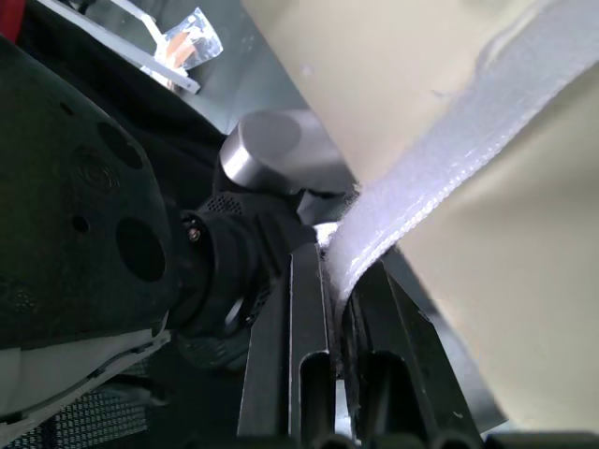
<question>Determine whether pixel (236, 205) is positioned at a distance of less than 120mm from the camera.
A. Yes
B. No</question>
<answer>B</answer>
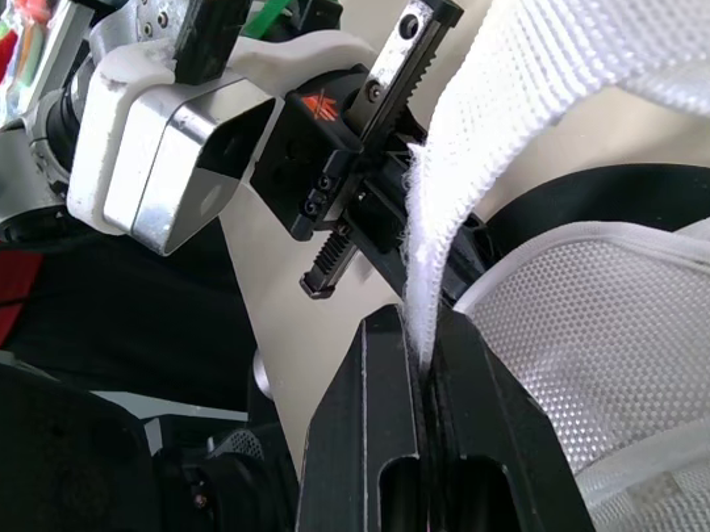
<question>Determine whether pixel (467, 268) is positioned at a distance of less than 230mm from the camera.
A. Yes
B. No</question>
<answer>A</answer>
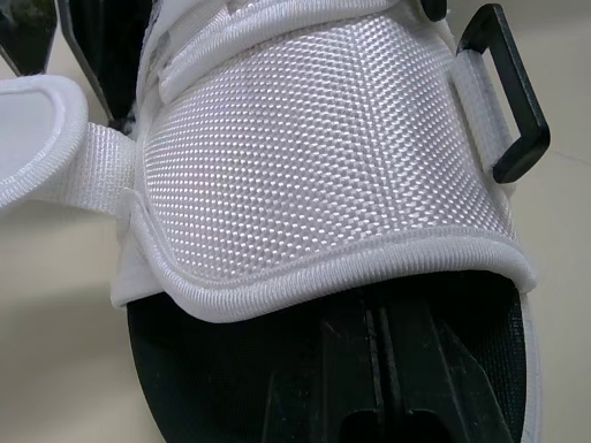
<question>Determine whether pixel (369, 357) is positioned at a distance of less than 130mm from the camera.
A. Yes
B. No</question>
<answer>A</answer>
